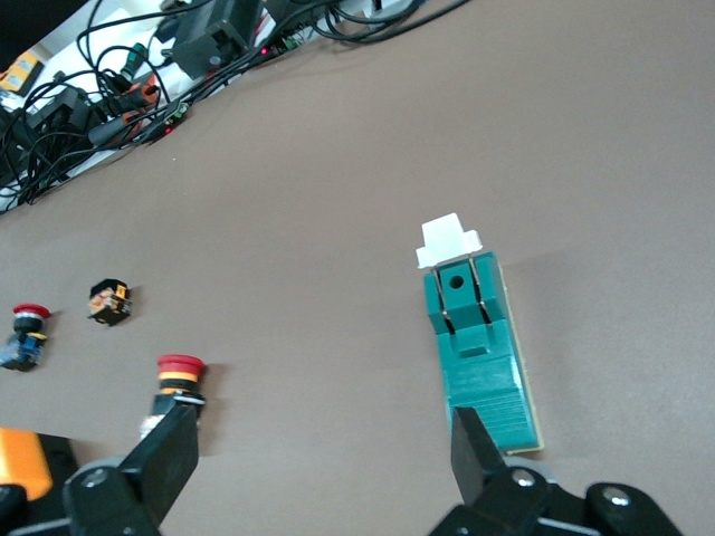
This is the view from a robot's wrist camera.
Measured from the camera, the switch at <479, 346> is 9.5 in away.
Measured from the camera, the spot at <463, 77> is 15.7 in away.
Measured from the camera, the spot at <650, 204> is 10.5 in away.
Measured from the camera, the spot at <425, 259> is 10.4 in away.
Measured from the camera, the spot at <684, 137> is 10.9 in away.
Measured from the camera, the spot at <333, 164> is 17.0 in away.
